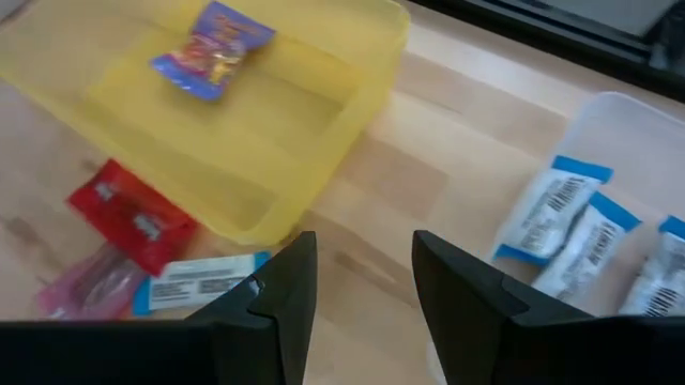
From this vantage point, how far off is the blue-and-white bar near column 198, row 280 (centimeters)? From the lens, the blue-and-white bar near column 198, row 280 is about 22.7cm away.
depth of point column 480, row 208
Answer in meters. The distance from the camera to point column 480, row 208 is 0.242m.
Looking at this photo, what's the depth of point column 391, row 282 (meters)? The range from the camera to point column 391, row 282 is 0.228m.
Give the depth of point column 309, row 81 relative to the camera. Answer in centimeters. From the viewpoint of this photo, point column 309, row 81 is 29.3cm away.
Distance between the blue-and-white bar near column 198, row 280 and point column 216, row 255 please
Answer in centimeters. The distance from the blue-and-white bar near column 198, row 280 to point column 216, row 255 is 2.1cm.
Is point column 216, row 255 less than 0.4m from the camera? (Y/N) Y
